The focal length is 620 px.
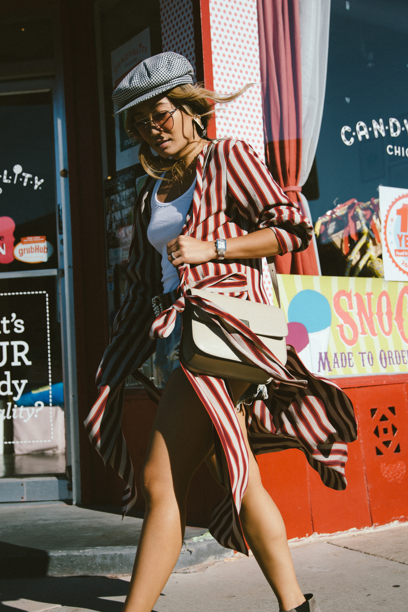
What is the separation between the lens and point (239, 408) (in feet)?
6.95

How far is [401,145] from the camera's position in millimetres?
4440

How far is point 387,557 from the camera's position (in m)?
3.09

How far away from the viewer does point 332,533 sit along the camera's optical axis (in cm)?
341

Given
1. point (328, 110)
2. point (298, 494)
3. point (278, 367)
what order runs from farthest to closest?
1. point (328, 110)
2. point (298, 494)
3. point (278, 367)

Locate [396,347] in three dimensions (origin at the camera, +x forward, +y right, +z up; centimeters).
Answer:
(406, 127, -28)

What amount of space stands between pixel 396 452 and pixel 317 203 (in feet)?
5.35

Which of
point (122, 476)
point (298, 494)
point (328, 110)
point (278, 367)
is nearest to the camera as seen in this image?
point (278, 367)

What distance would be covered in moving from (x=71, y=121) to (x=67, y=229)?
783mm

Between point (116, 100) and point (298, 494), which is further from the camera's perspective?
point (298, 494)

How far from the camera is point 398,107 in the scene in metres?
4.46

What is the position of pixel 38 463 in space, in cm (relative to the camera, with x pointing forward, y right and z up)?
(451, -121, -116)

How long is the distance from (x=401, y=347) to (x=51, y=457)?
2.61m

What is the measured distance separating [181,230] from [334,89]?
261 cm

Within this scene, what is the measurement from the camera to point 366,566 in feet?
9.76

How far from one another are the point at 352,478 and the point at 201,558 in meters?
0.99

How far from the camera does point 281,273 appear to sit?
12.2ft

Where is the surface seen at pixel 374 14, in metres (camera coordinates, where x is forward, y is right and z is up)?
(4.44, 1.22, 2.09)

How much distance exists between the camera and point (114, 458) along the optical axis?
2204mm

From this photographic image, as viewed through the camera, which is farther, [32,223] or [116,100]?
[32,223]

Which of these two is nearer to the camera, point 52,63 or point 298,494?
point 298,494

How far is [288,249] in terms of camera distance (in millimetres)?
2063

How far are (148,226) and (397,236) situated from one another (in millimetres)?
2551
